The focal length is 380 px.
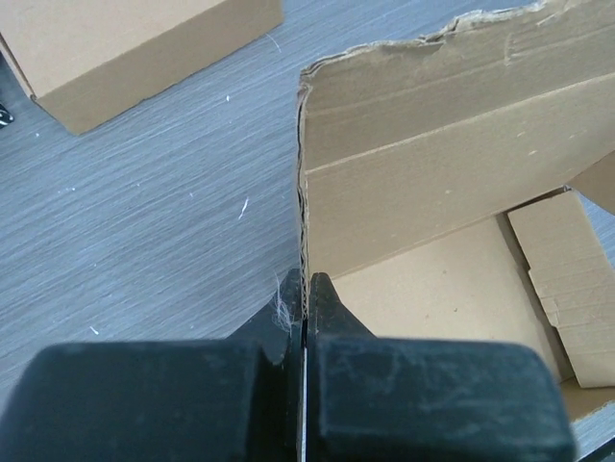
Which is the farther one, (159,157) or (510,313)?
(159,157)

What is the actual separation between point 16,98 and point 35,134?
4.6 centimetres

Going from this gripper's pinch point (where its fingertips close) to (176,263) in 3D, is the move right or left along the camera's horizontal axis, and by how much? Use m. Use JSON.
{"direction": "left", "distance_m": 0.129}

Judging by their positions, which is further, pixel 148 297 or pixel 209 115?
pixel 209 115

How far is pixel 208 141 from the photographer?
39.7 centimetres

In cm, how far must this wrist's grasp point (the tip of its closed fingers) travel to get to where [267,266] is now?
23.3

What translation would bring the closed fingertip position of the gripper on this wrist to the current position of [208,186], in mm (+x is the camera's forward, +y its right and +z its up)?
(240, -101, 65)

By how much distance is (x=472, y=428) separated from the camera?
3.0cm

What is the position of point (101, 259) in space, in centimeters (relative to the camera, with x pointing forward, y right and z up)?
(37.3, -20.6, -2.6)

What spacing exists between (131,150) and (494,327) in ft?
1.330

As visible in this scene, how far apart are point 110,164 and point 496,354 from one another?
1.400 feet

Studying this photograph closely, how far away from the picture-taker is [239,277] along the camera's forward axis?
0.376m

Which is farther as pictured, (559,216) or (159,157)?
(159,157)

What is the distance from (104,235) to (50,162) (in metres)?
0.098

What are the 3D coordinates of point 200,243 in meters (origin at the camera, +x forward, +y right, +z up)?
(0.380, -0.108, -0.010)

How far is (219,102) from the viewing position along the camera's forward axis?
0.404 m

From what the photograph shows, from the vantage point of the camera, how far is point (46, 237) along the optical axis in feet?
1.227

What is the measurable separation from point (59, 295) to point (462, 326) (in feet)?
1.286

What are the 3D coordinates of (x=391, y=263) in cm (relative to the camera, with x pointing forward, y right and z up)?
(36.1, 8.0, -2.9)

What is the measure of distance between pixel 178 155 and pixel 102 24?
0.438 feet

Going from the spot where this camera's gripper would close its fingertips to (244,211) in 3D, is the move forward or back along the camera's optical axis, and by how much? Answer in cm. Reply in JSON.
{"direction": "forward", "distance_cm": 23.7}

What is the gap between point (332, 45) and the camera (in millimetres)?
420

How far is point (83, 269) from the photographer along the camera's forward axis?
0.371m

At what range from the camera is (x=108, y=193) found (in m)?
0.384

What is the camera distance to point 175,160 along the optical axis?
39.2cm
